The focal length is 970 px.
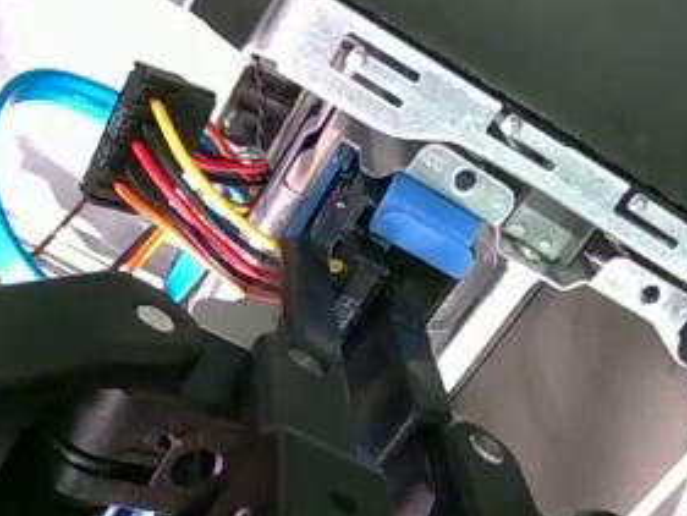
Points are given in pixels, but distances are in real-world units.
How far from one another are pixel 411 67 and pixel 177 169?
0.047 m

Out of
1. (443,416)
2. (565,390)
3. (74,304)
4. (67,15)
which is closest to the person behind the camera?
(74,304)

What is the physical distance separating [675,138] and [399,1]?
0.041 metres

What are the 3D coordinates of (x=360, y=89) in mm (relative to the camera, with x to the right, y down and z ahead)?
(2, -23, 138)

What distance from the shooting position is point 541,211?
0.158 metres

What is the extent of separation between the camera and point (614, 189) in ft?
0.468

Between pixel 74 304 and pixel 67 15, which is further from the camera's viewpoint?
pixel 67 15

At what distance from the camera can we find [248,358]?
0.391 feet

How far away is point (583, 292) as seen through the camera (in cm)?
28.6

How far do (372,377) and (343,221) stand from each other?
1.14 inches

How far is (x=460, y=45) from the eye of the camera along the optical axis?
0.131 meters

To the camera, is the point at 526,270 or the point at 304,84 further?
the point at 526,270

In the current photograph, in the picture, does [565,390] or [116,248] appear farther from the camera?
[116,248]

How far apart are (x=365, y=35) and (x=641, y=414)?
0.118 metres

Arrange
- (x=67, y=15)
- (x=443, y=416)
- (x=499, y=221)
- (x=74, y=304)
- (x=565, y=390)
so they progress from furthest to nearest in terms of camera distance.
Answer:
(x=67, y=15)
(x=565, y=390)
(x=499, y=221)
(x=443, y=416)
(x=74, y=304)

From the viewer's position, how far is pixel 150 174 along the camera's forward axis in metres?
0.163

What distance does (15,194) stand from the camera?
319mm

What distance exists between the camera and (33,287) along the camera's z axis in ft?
0.336

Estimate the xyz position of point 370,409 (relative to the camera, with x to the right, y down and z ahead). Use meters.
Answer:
(0.004, 0.022, 0.140)

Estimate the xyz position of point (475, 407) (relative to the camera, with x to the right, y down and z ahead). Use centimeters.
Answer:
(4.3, 4.9, 31.9)

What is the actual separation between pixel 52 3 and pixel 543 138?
0.205m

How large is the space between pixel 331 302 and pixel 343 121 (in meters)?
0.042

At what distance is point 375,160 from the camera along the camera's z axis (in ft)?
0.513
